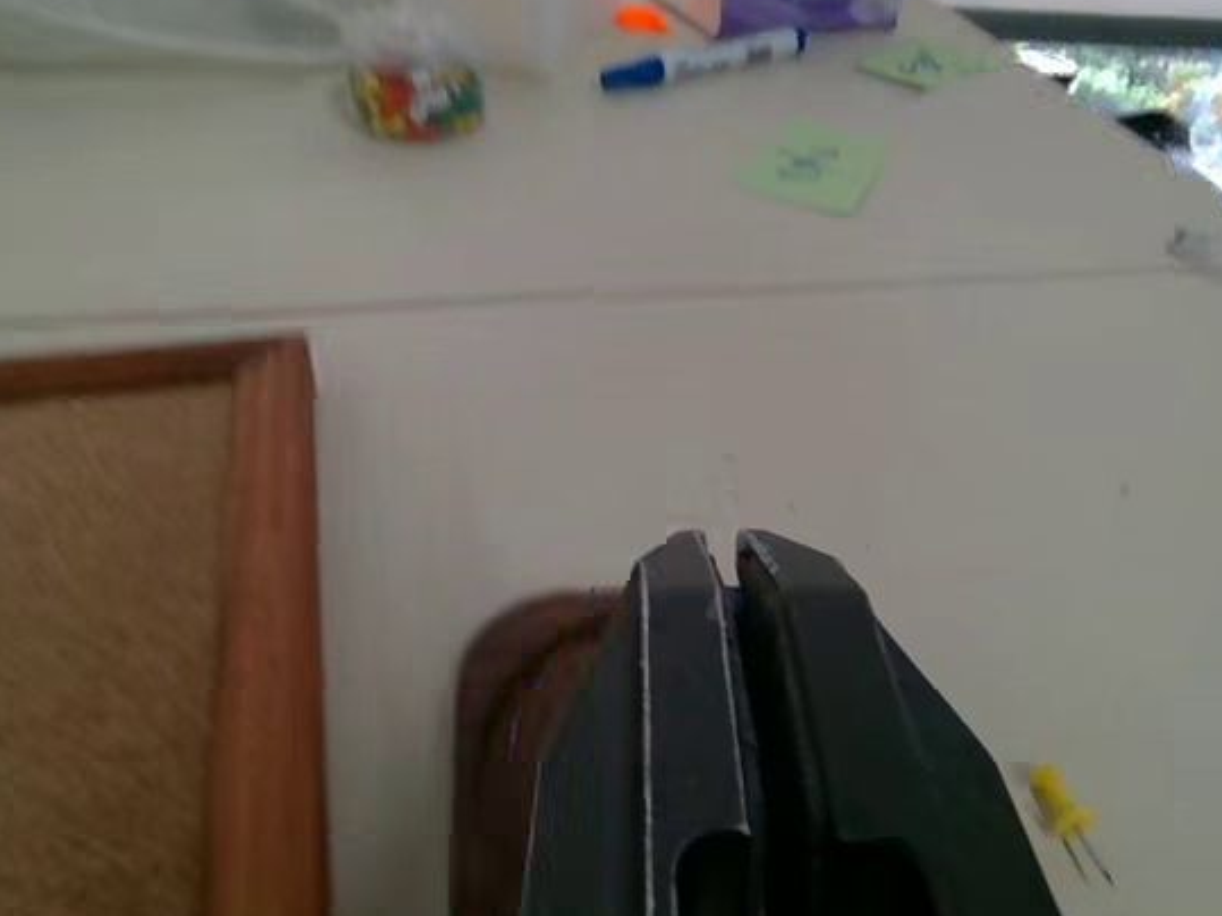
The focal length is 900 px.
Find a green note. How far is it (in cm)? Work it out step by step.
Pixel: (824, 168)
Edge pixels: (757, 155), (877, 180)
Apparent span = √((877 − 757)² + (180 − 155)²) = 123 px
Physical span ≈ 5.4 cm
Distance from the camera = focal length × physical span ÷ apparent span = 900 × 5.4 ÷ 123 = 39.5 cm
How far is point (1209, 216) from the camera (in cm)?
39.1
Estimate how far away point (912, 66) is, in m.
0.512
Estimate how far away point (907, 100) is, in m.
0.479
